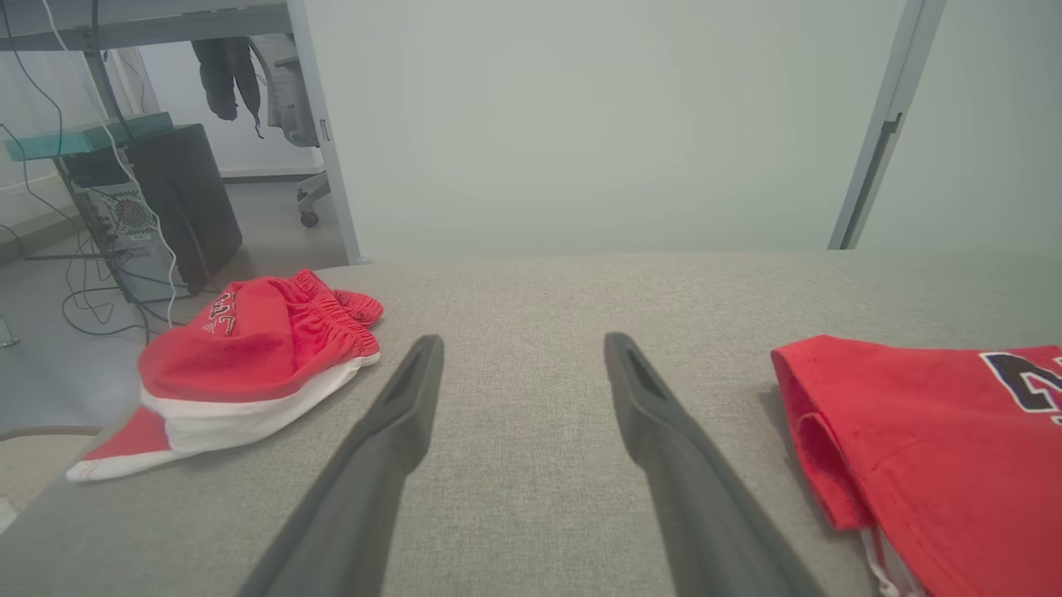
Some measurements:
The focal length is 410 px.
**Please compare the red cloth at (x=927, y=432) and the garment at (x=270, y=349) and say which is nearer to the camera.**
The red cloth

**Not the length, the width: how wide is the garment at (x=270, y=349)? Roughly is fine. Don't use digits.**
Eight centimetres

